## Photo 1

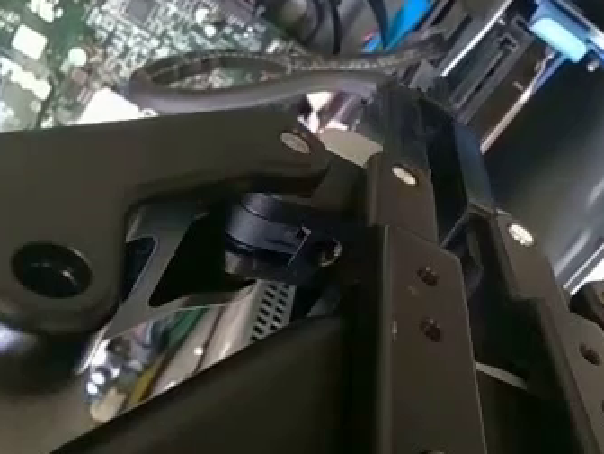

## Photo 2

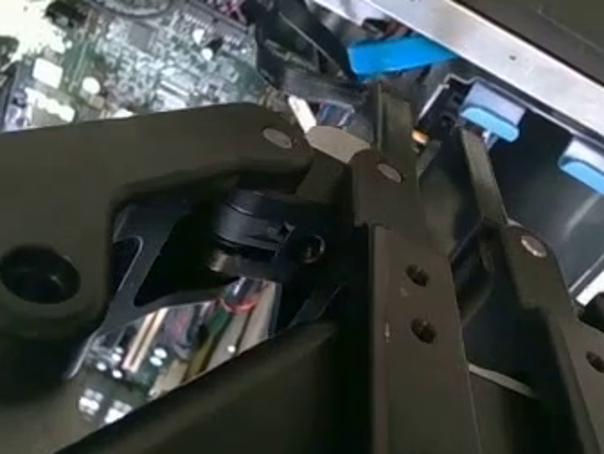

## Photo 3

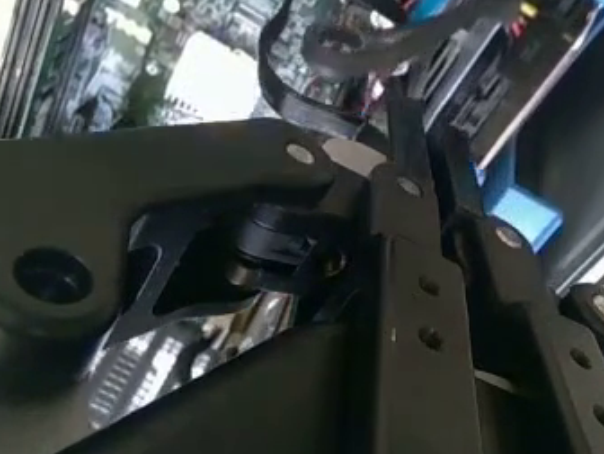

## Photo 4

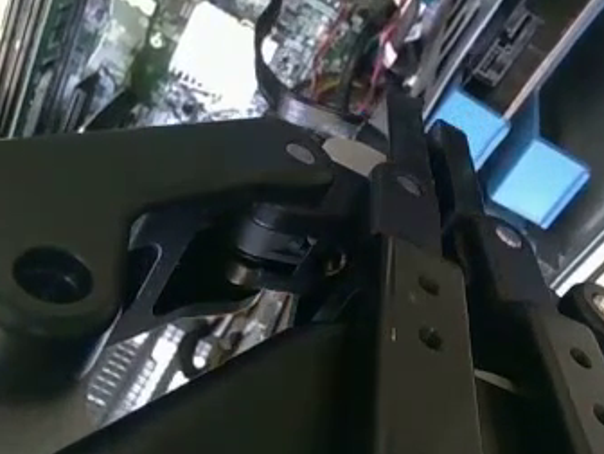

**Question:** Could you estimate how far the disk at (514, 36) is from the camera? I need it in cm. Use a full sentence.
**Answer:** The disk at (514, 36) appears at a camera distance of 19.8 cm.

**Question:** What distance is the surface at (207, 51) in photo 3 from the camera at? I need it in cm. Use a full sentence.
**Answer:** Along the camera's viewing axis, the surface at (207, 51) in photo 3 is 37.4 cm out.

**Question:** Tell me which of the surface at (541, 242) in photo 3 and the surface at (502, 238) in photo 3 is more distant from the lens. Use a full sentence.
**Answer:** Out of the surface at (541, 242) in photo 3 and the surface at (502, 238) in photo 3, the one further from the camera is the surface at (541, 242) in photo 3.

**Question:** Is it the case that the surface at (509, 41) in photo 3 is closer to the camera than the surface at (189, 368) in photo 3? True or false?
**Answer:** true

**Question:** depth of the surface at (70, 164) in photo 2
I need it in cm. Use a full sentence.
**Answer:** From where the picture was taken, the surface at (70, 164) in photo 2 is about 8.9 cm away.

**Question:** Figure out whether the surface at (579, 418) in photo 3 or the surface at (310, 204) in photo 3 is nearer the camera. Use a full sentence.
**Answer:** In the depth comparison of the surface at (310, 204) in photo 3 and the surface at (579, 418) in photo 3, the closer one is the surface at (579, 418) in photo 3.

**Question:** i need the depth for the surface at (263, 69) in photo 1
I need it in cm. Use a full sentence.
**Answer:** From the look of it, the surface at (263, 69) in photo 1 is 33.8 cm from the camera.

